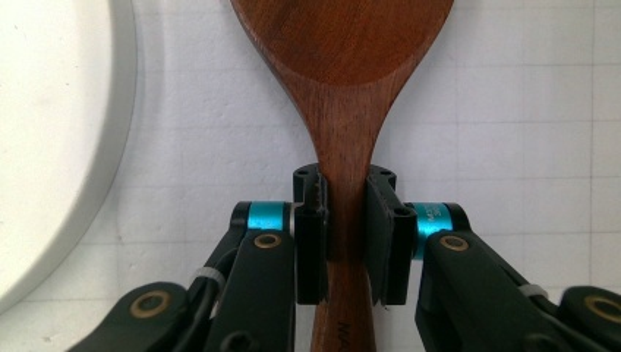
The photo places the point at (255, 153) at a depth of 109 millimetres.
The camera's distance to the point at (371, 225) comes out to 80 millimetres.
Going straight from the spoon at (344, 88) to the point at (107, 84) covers 73 millimetres.
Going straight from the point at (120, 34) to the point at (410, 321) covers 133 millimetres.
